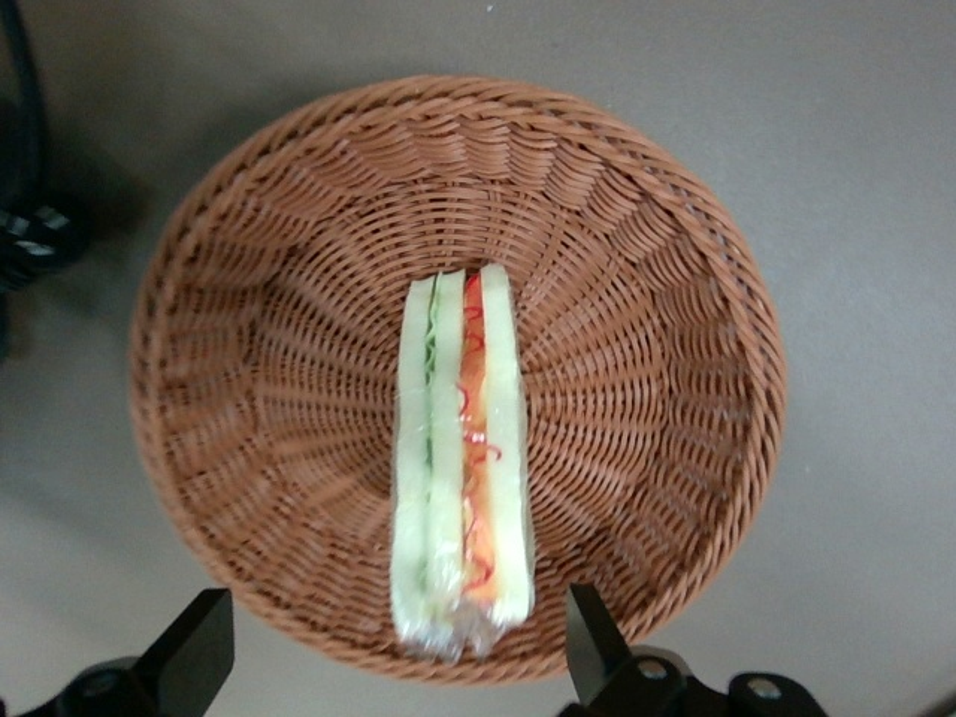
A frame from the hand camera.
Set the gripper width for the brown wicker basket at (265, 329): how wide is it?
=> about 28.6 centimetres
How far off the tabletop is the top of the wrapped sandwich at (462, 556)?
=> about 10.3 centimetres
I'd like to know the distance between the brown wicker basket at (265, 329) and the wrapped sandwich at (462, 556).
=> about 14.6 centimetres
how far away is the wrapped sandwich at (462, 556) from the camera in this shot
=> about 23.1 centimetres
